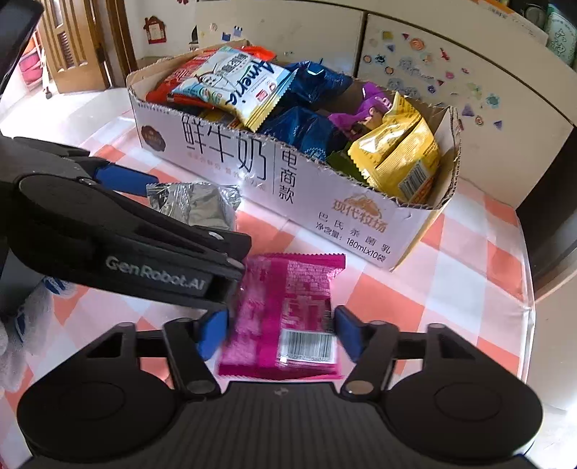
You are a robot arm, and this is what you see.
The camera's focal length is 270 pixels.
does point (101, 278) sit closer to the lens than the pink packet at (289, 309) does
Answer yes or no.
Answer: Yes.
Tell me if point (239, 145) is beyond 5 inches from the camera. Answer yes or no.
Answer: Yes.
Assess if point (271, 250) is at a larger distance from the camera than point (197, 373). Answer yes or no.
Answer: Yes.
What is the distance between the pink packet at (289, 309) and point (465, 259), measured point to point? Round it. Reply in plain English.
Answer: A straight line from the pink packet at (289, 309) to point (465, 259) would be 7 inches long.
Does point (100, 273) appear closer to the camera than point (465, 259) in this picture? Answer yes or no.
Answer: Yes.
